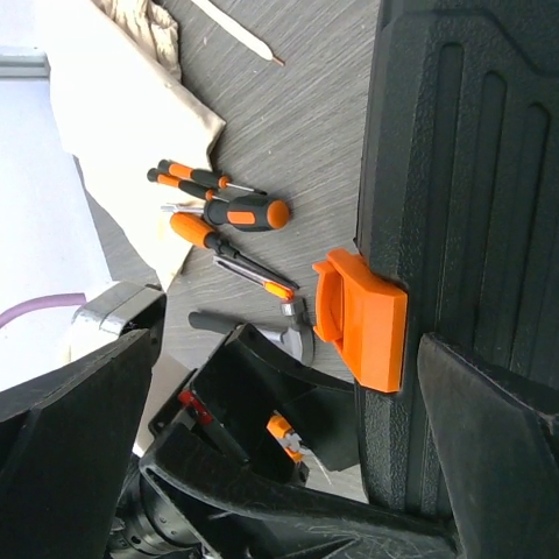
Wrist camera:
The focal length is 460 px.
Operator: What is the projected distance from the fingertips to the orange-and-black screwdriver located at column 211, row 179 along the approach direction in millimetres?
Robot: Along where the gripper points, the separation between its tips and the orange-and-black screwdriver located at column 211, row 179 is 269 mm.
Operator: How far are you from the large screwdriver located at column 188, row 226? Measure from the fingertips. Use millimetres.
Robot: The distance separating the large screwdriver located at column 188, row 226 from the fingertips is 353 mm.
Operator: Measure how far the hammer is from the gripper's fingertips. Use millimetres.
Robot: Straight-line range from the fingertips to the hammer: 256 mm.
